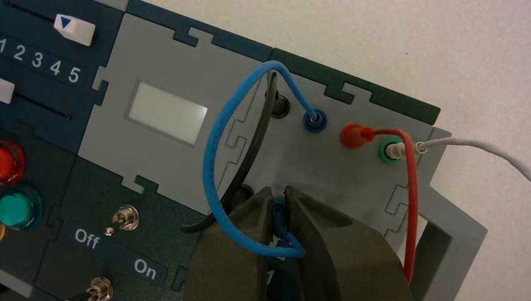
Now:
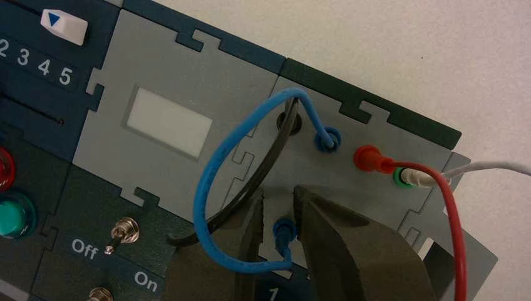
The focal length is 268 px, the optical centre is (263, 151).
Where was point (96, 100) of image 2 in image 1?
[101, 95]
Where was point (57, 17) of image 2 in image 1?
[69, 21]
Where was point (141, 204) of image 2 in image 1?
[141, 191]
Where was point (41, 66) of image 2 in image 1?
[52, 67]
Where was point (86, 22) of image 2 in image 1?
[93, 25]
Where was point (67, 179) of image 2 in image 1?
[73, 170]
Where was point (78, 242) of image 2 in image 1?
[81, 232]
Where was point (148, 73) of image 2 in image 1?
[148, 68]
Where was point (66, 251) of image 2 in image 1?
[69, 242]
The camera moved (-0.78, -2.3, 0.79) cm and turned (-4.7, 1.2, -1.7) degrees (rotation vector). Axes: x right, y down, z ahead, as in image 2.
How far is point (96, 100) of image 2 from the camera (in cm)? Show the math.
Same point in image 1: (101, 95)
Lens distortion: small
Without the rotation = (101, 95) rotated by (4.7, -1.2, 1.7) degrees = (92, 66)
Shift in y = 66 - 100 = -34 px
Pixels from centre = 66 - 151 = -85 px
Depth = (focal length * move down - pixels from centre * move ahead) / shift = (268 * (-2.3) - (-85) * 0.79) / (-34) = (-616.4 - (-67.15)) / (-34) = -549.25 / (-34) = 16.2 cm
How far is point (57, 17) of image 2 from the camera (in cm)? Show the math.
Same point in image 1: (69, 21)
Lens distortion: small
Without the rotation = (69, 21) rotated by (4.7, -1.2, 1.7) degrees = (56, -16)
Shift in y = -16 - 17 = -33 px
Pixels from centre = -16 - 151 = -167 px
Depth = (focal length * move down - pixels from centre * move ahead) / shift = (268 * (-2.3) - (-167) * 0.79) / (-33) = (-616.4 - (-131.93)) / (-33) = -484.47 / (-33) = 14.7 cm
